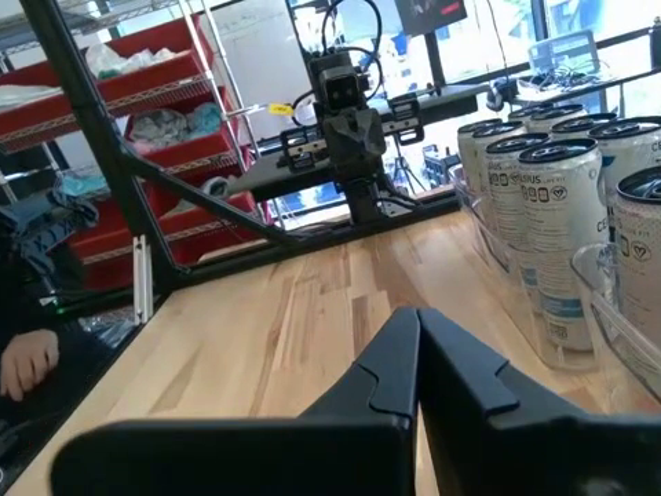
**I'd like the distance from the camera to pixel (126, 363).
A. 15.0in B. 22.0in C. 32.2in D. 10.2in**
B

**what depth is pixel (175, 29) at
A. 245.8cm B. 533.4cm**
A

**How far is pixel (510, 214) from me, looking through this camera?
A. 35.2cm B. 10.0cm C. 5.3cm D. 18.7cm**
A

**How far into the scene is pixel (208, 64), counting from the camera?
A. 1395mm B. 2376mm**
B

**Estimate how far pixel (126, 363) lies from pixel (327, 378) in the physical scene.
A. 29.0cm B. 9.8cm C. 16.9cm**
A

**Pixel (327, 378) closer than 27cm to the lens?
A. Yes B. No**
B

